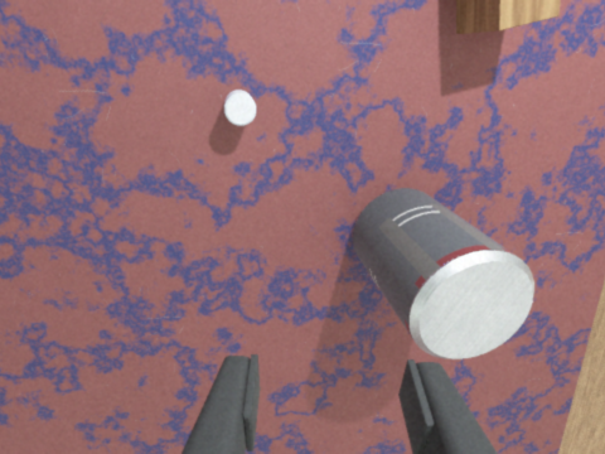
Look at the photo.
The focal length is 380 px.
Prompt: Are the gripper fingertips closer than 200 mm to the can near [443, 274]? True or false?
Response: true

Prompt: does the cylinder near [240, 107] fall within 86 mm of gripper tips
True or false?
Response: false

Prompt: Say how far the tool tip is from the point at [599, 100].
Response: 322 mm

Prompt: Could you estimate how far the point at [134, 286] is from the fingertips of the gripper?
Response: 233 mm

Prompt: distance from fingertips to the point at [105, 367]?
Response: 289 mm

